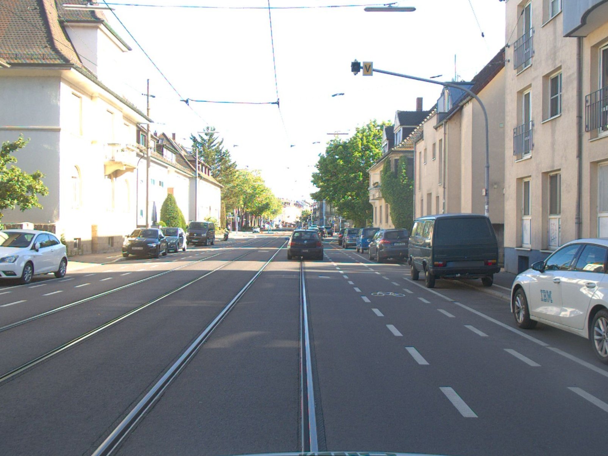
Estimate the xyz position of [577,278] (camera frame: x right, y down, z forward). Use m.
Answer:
(3.59, 0.63, 8.00)

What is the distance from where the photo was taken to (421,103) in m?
57.4

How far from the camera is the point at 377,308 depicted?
39.5ft

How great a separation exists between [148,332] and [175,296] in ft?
15.1

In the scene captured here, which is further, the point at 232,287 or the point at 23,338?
the point at 232,287

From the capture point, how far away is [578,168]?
51.0 feet

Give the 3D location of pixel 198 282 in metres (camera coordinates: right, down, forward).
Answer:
(-2.89, 1.44, 17.00)

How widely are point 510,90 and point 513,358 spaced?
15.3 meters

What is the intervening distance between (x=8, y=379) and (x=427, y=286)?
1295 centimetres

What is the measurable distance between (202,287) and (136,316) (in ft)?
16.7

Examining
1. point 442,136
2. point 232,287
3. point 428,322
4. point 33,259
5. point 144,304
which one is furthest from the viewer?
point 442,136

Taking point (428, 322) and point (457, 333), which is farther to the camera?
point (428, 322)

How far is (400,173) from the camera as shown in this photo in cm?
4508

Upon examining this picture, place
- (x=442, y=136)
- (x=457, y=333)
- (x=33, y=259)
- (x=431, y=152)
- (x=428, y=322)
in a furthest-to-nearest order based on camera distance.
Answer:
(x=431, y=152)
(x=442, y=136)
(x=33, y=259)
(x=428, y=322)
(x=457, y=333)

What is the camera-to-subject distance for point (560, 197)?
1723 centimetres

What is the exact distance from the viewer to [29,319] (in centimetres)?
1031

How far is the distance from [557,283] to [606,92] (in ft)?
30.2

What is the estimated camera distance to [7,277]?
16234 mm

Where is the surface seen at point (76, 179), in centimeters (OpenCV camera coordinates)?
(-1229, -247, 3339)

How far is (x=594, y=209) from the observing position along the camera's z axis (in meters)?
15.0

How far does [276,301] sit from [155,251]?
19641 mm

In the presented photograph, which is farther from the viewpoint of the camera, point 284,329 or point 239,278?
point 239,278

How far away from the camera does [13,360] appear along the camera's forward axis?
23.6 feet
